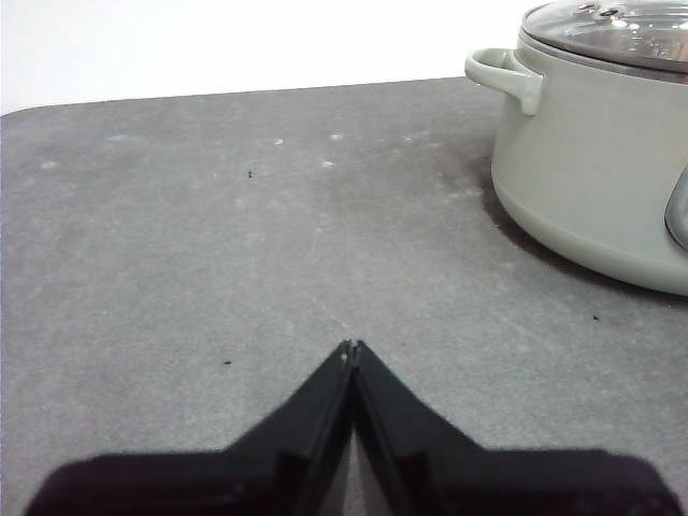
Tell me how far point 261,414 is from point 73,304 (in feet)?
0.538

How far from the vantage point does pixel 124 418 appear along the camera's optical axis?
0.817 ft

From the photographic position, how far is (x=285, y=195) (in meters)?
0.441

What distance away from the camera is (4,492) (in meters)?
0.218

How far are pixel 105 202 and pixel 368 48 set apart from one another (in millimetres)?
445

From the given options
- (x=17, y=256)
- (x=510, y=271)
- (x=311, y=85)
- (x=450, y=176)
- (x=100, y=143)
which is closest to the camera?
(x=510, y=271)

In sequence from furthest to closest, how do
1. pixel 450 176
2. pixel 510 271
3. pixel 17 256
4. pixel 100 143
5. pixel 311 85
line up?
1. pixel 311 85
2. pixel 100 143
3. pixel 450 176
4. pixel 17 256
5. pixel 510 271

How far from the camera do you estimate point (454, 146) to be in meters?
0.519

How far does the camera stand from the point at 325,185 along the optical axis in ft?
1.492

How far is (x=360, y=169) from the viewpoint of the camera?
0.482 meters

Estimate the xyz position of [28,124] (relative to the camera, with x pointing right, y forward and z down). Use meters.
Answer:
(-0.411, 0.622, -0.171)

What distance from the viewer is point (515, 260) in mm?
349

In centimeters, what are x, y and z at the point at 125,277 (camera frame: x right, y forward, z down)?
(-16.0, 34.5, 1.4)

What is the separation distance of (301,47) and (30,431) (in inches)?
23.73

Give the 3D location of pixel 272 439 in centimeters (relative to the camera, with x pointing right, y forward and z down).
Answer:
(-1.3, 8.2, 3.0)

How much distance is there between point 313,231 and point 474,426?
0.203 metres

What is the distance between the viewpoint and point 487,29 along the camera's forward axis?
28.24 inches

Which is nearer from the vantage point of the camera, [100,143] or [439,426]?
[439,426]

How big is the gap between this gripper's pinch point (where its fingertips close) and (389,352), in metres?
0.152

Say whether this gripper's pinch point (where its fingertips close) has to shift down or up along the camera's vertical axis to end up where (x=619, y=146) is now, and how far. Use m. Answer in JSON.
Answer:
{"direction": "up", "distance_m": 0.087}

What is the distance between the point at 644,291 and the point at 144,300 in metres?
0.326

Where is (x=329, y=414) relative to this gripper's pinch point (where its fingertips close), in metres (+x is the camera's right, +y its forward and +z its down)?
(-0.004, -0.043, 0.002)

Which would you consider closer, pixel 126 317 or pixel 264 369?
pixel 264 369

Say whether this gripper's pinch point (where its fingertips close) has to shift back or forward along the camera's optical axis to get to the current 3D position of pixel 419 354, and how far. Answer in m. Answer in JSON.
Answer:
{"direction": "forward", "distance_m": 0.146}

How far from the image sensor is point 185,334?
0.975 feet

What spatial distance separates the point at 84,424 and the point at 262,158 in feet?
1.072
